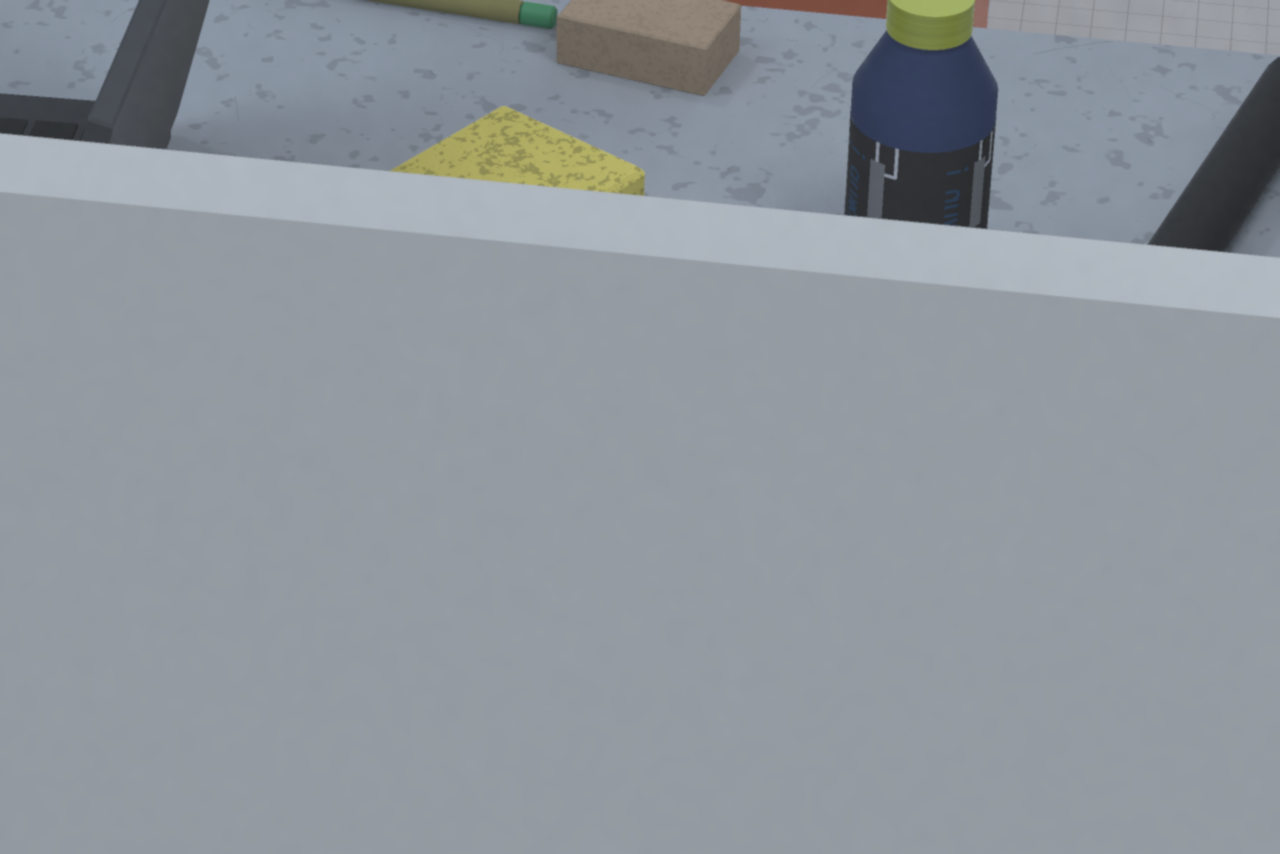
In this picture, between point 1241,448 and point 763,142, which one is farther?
point 763,142

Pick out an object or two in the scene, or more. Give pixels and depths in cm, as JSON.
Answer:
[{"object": "box", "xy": [651, 40], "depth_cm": 163.1}]

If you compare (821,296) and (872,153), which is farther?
(872,153)

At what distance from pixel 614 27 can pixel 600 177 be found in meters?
0.118

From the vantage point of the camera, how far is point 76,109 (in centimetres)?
159.5

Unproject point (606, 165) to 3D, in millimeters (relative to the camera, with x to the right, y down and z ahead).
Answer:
(-12, -95, 1543)

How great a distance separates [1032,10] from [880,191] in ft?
5.757

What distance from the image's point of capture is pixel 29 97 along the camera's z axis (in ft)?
5.255

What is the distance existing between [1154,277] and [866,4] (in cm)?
203.4

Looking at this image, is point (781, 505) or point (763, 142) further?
point (763, 142)

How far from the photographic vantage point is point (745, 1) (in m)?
2.800

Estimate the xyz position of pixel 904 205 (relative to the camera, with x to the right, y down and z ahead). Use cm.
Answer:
(9.2, -7.7, 148.5)

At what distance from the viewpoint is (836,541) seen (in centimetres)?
80.2

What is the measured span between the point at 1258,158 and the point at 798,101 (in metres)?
0.183

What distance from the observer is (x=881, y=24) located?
5.530ft

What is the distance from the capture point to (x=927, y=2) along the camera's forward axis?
4.793ft

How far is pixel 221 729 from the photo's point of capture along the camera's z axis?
0.851m

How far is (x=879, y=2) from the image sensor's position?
2.786 metres
